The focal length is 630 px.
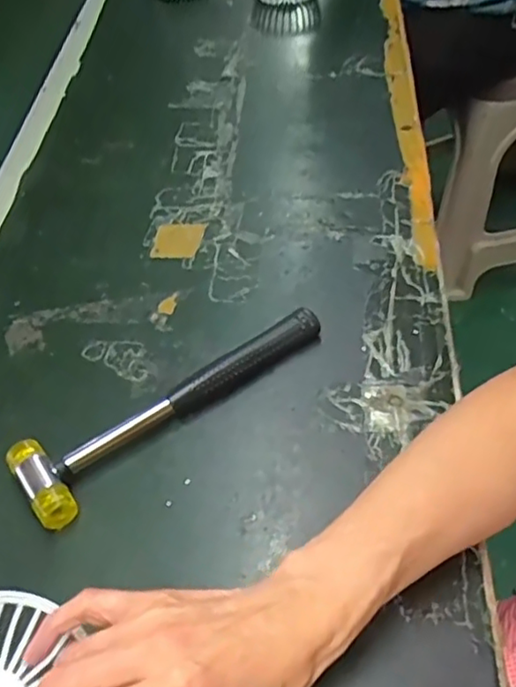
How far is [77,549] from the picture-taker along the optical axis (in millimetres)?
391

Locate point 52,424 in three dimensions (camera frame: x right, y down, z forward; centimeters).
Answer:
(-14.8, 5.9, 45.2)

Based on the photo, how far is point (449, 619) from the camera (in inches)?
13.69

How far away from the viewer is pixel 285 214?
59.1 centimetres

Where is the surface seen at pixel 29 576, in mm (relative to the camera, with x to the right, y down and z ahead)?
(-140, 143, 379)

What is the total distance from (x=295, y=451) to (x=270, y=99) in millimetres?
449

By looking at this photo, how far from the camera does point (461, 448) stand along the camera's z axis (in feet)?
1.164

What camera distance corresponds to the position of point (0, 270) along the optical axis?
56.8cm

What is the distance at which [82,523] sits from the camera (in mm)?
402

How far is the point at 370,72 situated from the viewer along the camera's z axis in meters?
0.740

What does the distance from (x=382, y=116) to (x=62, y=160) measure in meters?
0.342

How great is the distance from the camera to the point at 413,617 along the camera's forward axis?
0.350 meters

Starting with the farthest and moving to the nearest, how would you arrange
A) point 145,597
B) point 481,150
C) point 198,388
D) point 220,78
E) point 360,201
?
point 481,150, point 220,78, point 360,201, point 198,388, point 145,597

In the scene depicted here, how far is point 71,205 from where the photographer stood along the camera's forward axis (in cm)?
61.7

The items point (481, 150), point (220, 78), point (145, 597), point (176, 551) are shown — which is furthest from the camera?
point (481, 150)

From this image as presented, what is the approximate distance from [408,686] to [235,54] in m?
0.718

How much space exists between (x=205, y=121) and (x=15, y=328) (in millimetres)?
327

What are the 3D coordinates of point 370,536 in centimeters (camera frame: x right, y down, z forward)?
(5.9, 10.2, 32.5)

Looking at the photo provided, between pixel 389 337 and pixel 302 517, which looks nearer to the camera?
pixel 302 517

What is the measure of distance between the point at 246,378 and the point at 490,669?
0.240m

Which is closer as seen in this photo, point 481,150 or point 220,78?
point 220,78

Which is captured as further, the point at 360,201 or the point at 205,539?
the point at 360,201

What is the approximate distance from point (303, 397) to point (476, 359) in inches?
37.18
